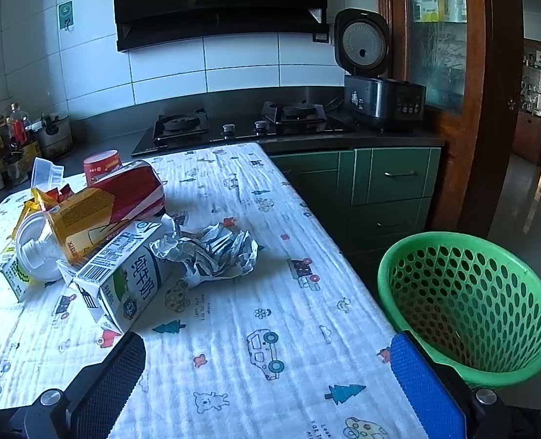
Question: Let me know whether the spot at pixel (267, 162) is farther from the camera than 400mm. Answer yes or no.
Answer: Yes.

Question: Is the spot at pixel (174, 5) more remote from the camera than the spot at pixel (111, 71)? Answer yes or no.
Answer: No.

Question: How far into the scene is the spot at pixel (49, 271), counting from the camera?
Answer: 306mm.

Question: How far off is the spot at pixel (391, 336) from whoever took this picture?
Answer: 241mm.

